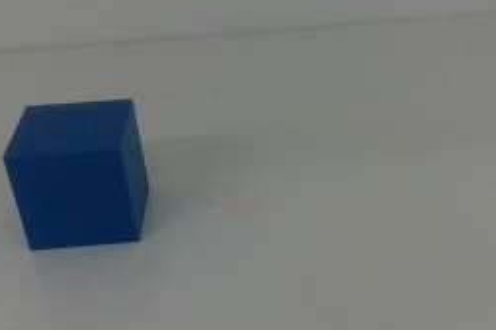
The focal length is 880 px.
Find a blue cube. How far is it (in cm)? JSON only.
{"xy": [77, 170], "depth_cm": 39.0}
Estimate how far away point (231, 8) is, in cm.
62.1
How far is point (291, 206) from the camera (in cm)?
43.5
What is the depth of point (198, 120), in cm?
52.1
